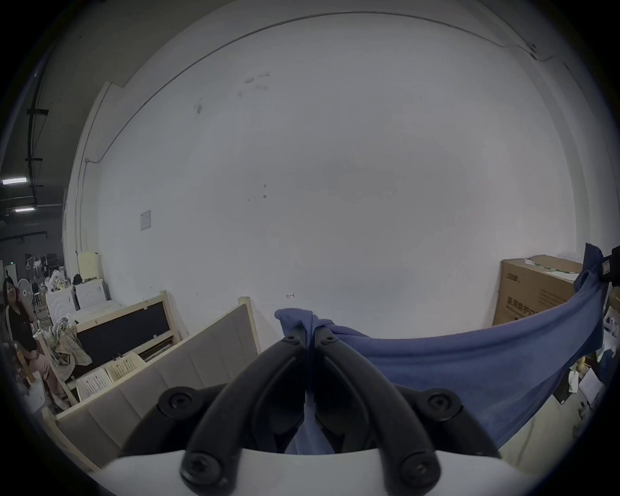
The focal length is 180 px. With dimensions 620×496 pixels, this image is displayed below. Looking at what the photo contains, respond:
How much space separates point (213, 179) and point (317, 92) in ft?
2.713

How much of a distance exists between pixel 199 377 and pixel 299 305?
621 mm

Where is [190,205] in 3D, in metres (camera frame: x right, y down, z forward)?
(-0.831, -0.297, 1.070)

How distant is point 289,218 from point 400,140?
28.01 inches

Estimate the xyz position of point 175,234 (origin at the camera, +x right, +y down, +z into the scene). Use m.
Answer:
(-1.009, -0.106, 1.127)

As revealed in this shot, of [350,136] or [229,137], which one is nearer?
[350,136]

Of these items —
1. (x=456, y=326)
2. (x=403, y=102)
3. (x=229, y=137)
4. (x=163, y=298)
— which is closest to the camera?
(x=403, y=102)

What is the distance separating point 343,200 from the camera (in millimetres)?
861

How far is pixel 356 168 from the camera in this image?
0.826m

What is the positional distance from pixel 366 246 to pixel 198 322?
129.7cm

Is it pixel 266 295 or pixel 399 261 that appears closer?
pixel 399 261

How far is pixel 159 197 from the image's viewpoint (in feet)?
3.763

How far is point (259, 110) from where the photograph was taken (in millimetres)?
905

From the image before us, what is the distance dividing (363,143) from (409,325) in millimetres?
985

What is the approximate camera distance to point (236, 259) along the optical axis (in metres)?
1.019

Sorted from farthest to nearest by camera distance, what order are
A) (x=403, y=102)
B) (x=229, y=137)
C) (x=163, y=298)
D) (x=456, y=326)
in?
(x=163, y=298), (x=229, y=137), (x=456, y=326), (x=403, y=102)

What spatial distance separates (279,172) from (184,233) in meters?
0.807

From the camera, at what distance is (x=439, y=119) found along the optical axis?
0.672 m

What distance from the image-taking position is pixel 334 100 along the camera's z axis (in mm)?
801

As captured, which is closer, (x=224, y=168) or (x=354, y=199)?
(x=354, y=199)

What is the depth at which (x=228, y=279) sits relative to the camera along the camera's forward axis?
3.437ft

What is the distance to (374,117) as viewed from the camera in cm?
76.7

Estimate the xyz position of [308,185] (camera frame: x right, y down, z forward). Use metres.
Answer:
(-0.009, -0.317, 0.889)
